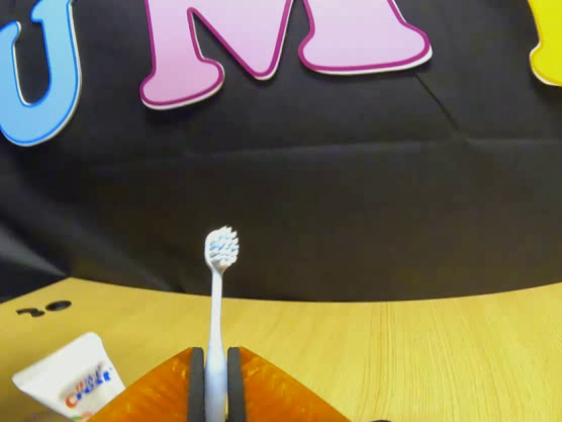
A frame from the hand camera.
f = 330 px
### How far is the point at (440, 14) to the point at (338, 358)?
a: 0.440 m b: 0.224 m c: 0.058 m d: 0.114 m
a: 0.440 m

### Need the farther of the point at (430, 209) and the point at (338, 358) from the camera.
a: the point at (338, 358) b: the point at (430, 209)
b: the point at (430, 209)

### Guess how far the point at (291, 10) is from the lens.
a: 0.304 m b: 0.162 m
a: 0.304 m

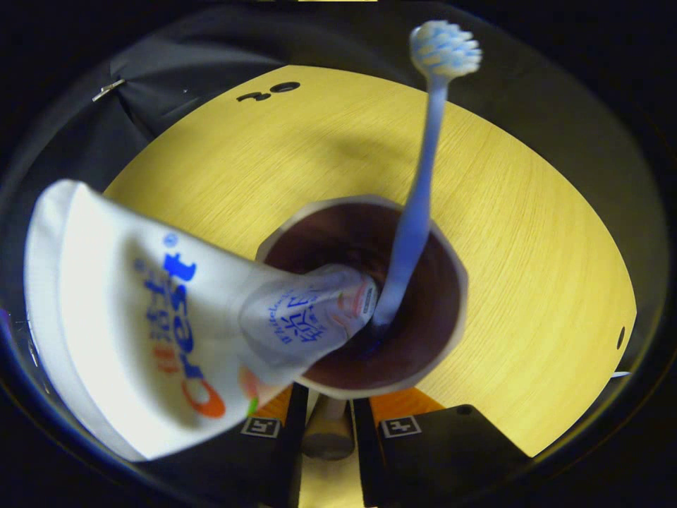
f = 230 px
### How far is the point at (501, 227) to the point at (405, 188)?
a: 0.055 m b: 0.028 m c: 0.109 m
c: 0.109 m

### Need the farther of the point at (501, 227) and the point at (193, 148) from the camera.
a: the point at (193, 148) b: the point at (501, 227)
a: the point at (193, 148)

### Guess how far the point at (405, 188) is from the lens.
a: 0.117 m b: 0.198 m
b: 0.198 m

